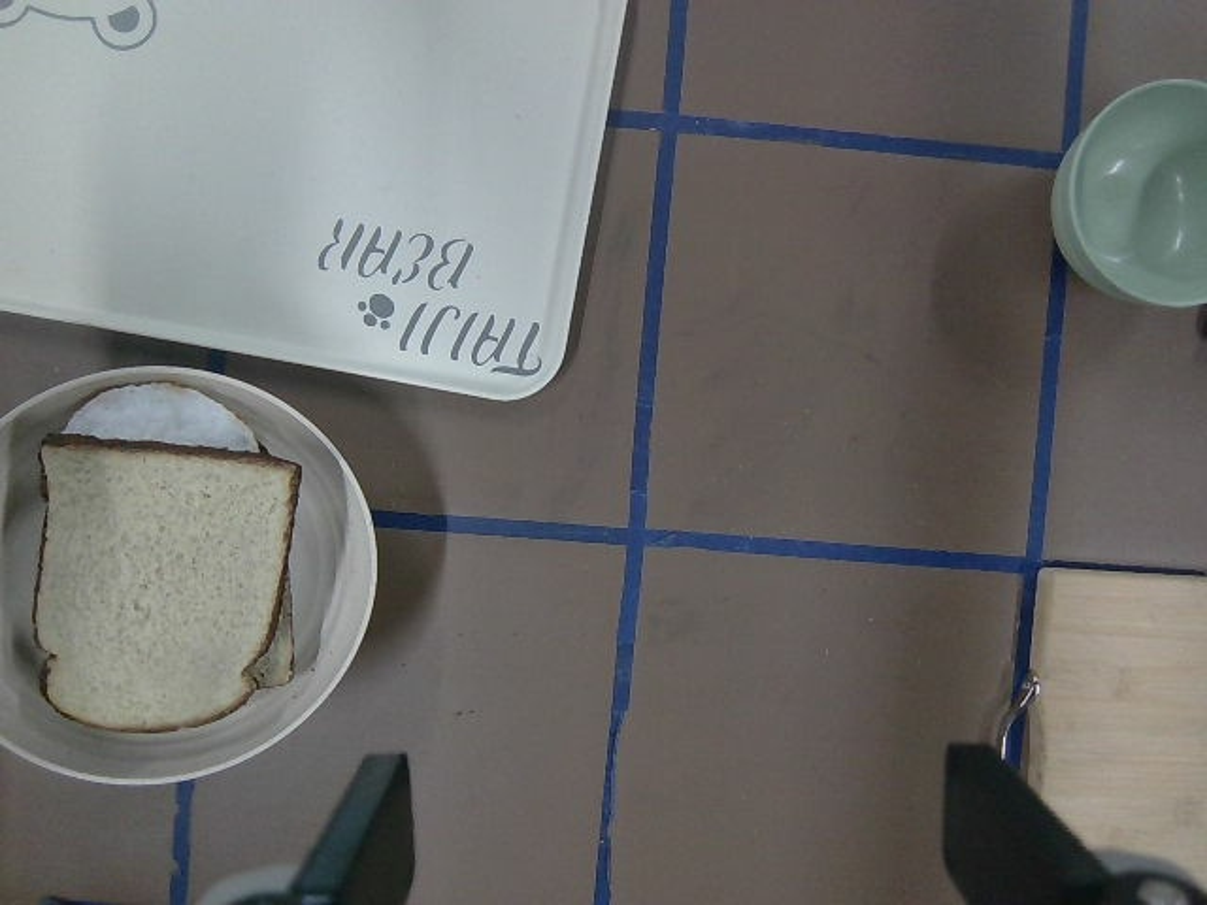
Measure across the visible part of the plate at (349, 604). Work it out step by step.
True span ≈ 21.4 cm
Edges: (188, 368), (188, 779)
Span in pixels = 779 − 368 = 411 px
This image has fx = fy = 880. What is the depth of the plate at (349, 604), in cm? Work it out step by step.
Distance = focal length × true span / span in pixels = 880 × 21.4 / 411 = 45.8 cm
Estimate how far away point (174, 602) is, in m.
0.44
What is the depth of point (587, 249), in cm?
49.8
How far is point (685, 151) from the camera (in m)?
0.50
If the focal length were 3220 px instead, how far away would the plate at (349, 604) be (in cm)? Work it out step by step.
Distance = focal length × true span / span in pixels = 3220 × 21.4 / 411 = 167.7 cm
